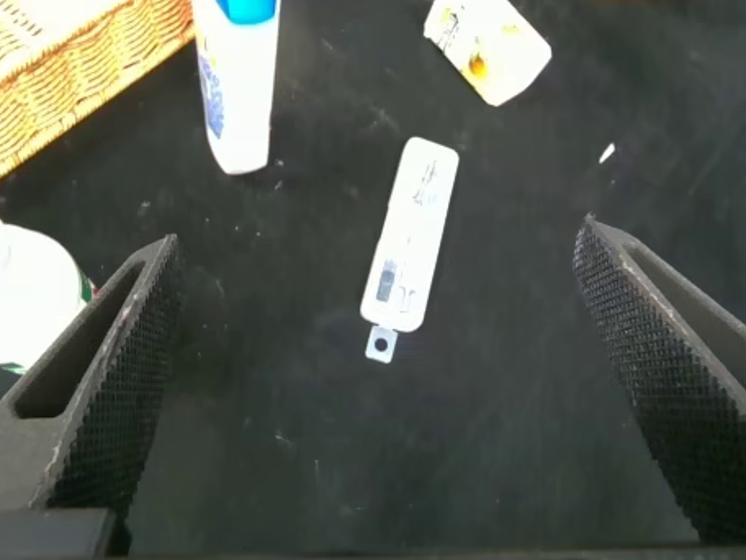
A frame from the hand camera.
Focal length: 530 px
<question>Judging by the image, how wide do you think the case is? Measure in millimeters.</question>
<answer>38 mm</answer>
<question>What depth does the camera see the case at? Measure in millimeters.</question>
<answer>328 mm</answer>
